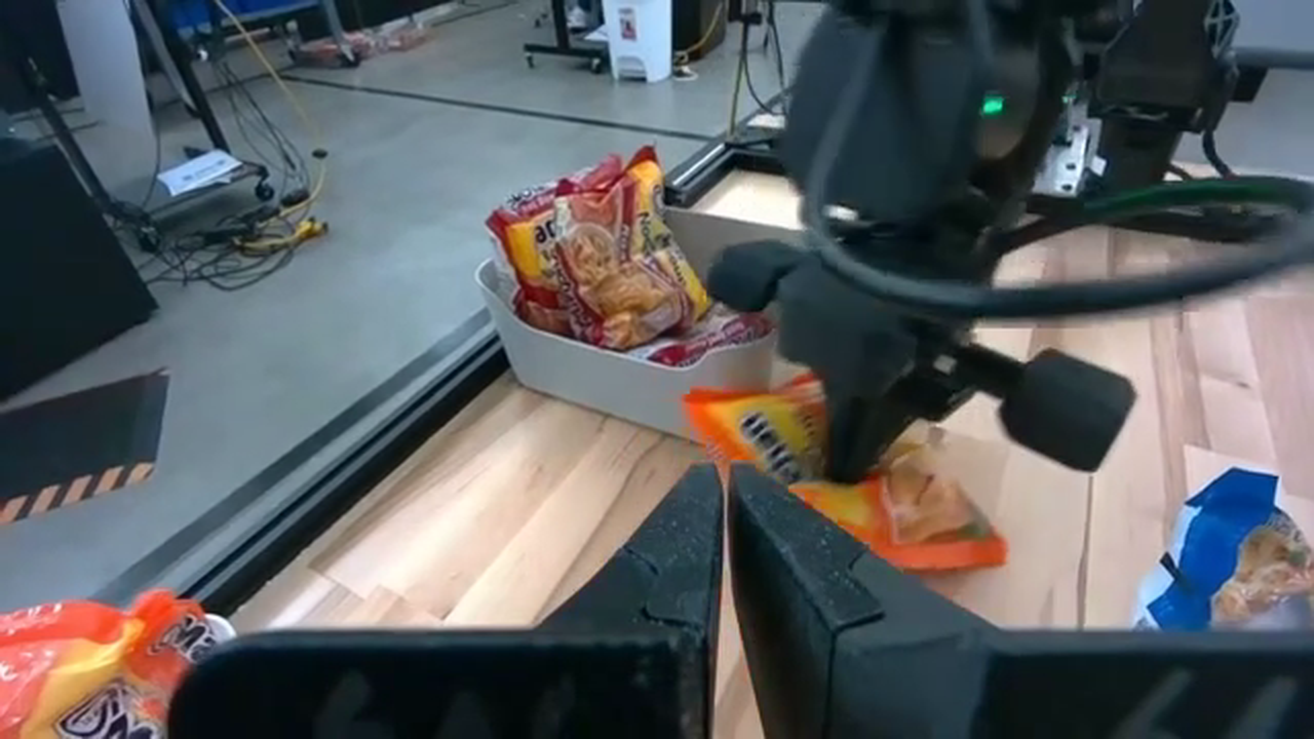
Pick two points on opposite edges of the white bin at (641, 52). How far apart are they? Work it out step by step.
Physical span ≈ 42.1 cm
Edges: (608, 41), (672, 41)
Span in pixels = 672 − 608 = 64 px
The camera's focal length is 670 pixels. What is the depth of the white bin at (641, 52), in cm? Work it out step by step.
Depth = focal length × physical span / span in pixels = 670 × 42.1 / 64 = 440.7 cm
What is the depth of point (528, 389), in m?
0.448
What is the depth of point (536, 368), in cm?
42.5
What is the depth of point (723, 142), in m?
0.736
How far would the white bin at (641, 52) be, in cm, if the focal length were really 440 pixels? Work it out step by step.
Depth = focal length × physical span / span in pixels = 440 × 42.1 / 64 = 289.4 cm
